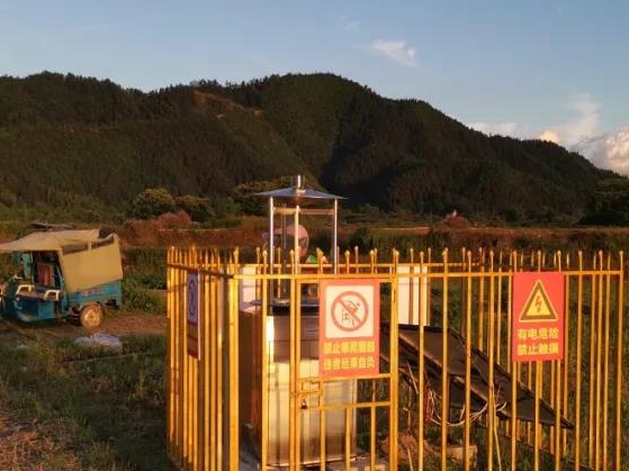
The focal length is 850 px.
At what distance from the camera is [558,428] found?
664 centimetres

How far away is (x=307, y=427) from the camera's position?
6.50 metres

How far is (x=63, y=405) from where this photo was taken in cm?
1002

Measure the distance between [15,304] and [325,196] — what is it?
11607mm

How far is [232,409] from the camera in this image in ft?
18.7

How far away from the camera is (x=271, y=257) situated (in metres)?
6.13

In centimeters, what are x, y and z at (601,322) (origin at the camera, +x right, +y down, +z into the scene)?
(237, 71, 684)

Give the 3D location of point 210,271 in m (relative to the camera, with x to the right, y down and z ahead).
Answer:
(-0.71, 0.26, 6.00)

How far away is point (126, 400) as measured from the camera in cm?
1028

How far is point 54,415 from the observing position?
9370 millimetres

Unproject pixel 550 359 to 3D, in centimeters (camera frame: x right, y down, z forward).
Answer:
(189, 99, 663)

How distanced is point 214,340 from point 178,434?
1.72 meters

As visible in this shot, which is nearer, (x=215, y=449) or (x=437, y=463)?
(x=215, y=449)

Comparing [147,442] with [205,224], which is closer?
[147,442]

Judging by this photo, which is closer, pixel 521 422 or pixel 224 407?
pixel 224 407

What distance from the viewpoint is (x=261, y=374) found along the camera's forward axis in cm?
600

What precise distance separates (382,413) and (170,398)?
2616 mm

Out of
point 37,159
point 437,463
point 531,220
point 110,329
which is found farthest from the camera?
point 37,159

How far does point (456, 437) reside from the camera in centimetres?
803

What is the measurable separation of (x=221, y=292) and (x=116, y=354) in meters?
8.26

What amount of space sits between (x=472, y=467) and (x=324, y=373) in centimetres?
210

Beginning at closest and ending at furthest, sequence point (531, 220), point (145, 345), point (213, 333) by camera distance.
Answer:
1. point (213, 333)
2. point (145, 345)
3. point (531, 220)

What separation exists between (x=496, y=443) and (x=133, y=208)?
6093cm
